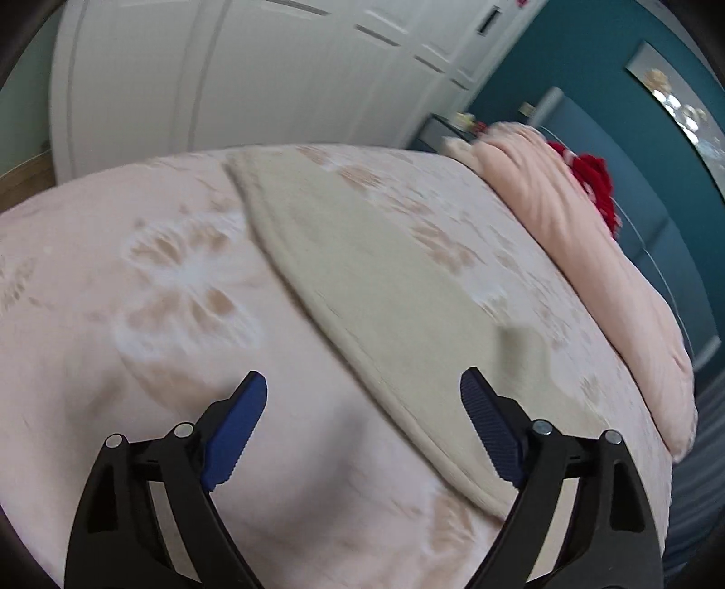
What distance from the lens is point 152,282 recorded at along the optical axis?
5.06 inches

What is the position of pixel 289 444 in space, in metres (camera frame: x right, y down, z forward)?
(-0.035, 0.074, 0.119)

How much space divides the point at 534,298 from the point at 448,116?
1601mm

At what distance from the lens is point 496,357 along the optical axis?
0.761 feet

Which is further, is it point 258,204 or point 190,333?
point 258,204

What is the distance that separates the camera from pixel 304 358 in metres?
0.152

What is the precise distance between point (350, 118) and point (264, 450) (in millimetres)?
1257

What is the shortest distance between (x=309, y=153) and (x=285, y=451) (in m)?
0.294

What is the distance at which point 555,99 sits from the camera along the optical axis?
957 millimetres

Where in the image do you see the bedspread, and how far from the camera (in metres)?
[181, 281], 0.139 metres

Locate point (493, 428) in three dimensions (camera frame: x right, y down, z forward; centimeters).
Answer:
(4.5, 4.6, 7.9)

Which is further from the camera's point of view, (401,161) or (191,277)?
(401,161)

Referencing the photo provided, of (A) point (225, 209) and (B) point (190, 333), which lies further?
(A) point (225, 209)

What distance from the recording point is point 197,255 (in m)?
0.154

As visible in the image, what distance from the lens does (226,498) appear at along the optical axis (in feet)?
0.291

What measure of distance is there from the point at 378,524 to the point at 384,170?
14.72 inches

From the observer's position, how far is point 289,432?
12.3 cm

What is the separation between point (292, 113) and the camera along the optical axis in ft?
2.752
